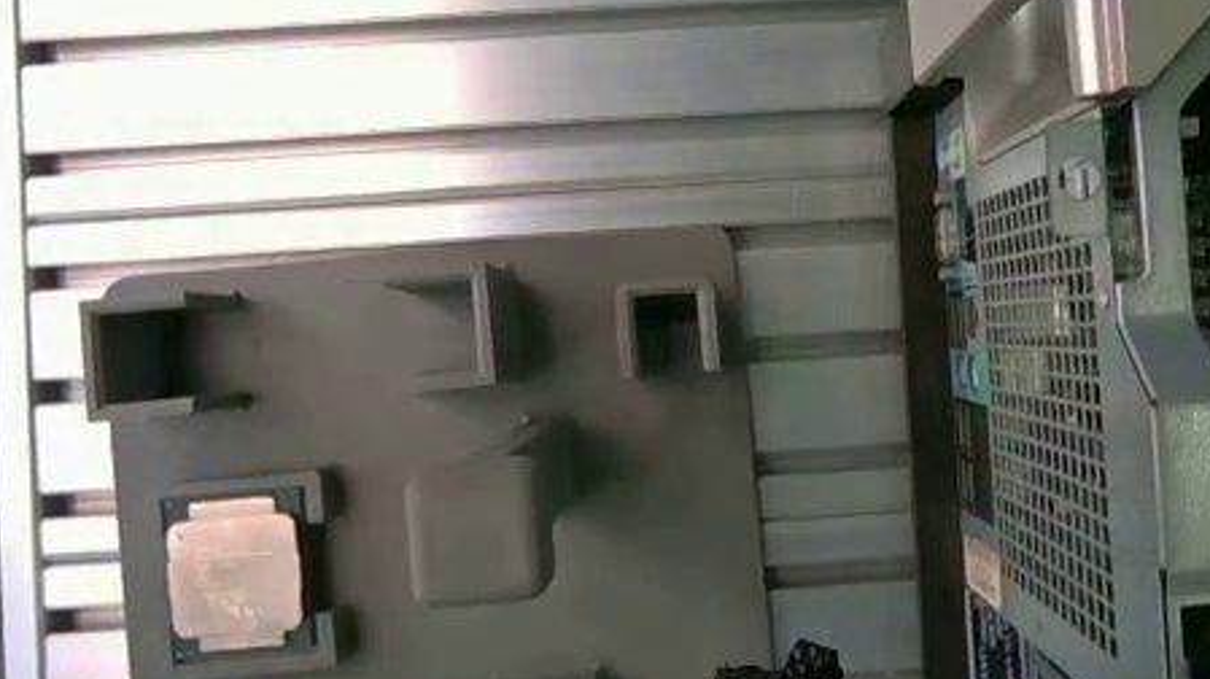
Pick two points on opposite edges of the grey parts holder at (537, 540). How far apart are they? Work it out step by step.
Real size ≈ 21.9 cm
Edge pixels: (124, 588), (759, 515)
Apparent size = √((759 − 124)² + (588 − 515)²) = 639 px
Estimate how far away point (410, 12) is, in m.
0.376
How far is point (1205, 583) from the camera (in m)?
0.206
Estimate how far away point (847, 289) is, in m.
0.376
